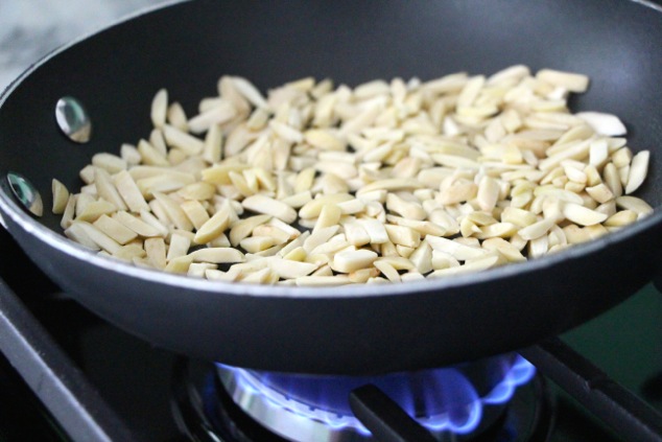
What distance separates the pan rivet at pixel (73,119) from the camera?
approximately 401 mm

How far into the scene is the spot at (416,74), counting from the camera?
approximately 448 mm

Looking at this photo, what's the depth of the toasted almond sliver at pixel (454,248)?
approximately 363 mm

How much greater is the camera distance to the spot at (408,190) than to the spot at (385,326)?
approximately 106 mm

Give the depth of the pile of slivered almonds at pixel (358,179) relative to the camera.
approximately 405 mm

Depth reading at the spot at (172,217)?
approximately 385 mm

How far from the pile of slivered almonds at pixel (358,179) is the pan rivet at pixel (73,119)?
approximately 92 mm

